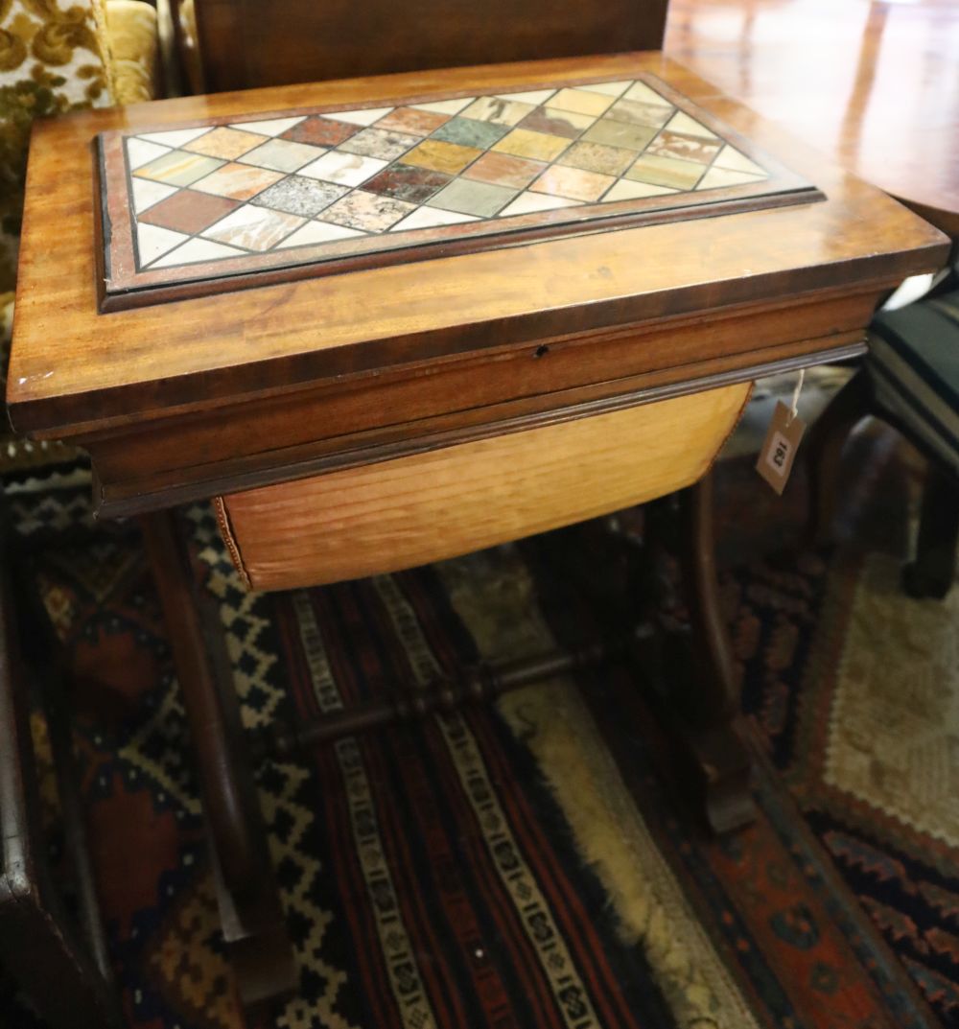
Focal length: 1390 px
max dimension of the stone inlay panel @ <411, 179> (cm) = 47.1
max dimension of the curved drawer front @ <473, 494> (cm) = 34.9
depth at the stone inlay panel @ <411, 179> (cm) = 92.2
